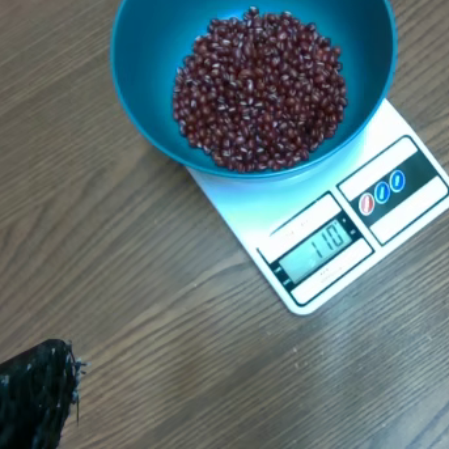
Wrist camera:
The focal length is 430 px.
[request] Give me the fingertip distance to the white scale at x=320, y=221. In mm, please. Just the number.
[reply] 216
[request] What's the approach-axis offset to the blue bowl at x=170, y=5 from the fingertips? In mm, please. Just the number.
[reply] 245
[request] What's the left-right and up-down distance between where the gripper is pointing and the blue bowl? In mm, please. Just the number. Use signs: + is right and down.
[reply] (-74, -73)
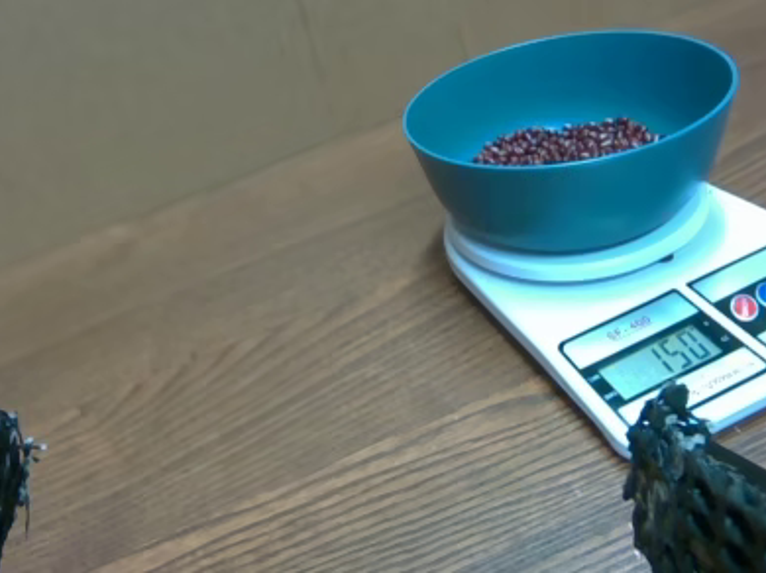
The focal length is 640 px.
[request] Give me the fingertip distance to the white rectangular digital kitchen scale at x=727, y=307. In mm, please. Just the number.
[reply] 267
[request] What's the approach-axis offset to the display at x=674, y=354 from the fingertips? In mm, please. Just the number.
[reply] 156
